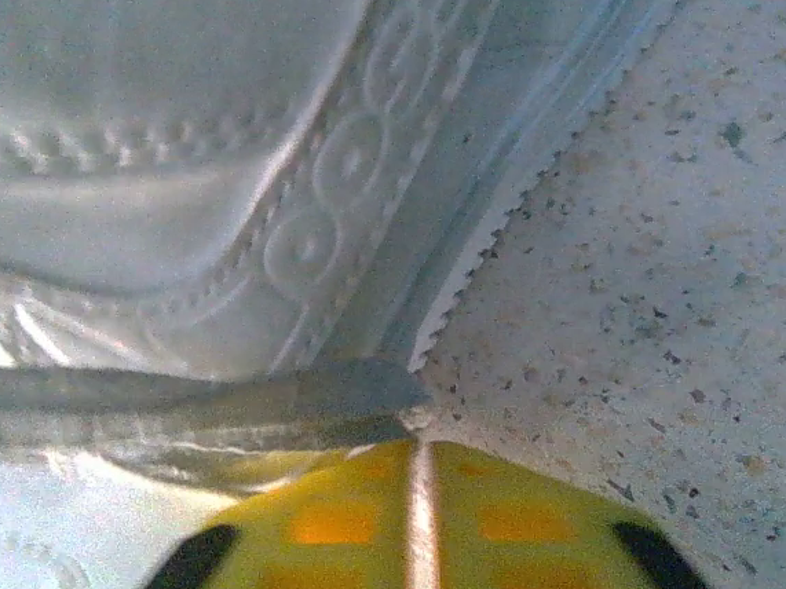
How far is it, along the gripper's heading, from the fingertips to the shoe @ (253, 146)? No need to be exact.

The shoe @ (253, 146) is 0.04 m ahead.

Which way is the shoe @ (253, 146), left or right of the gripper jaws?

Should be left.

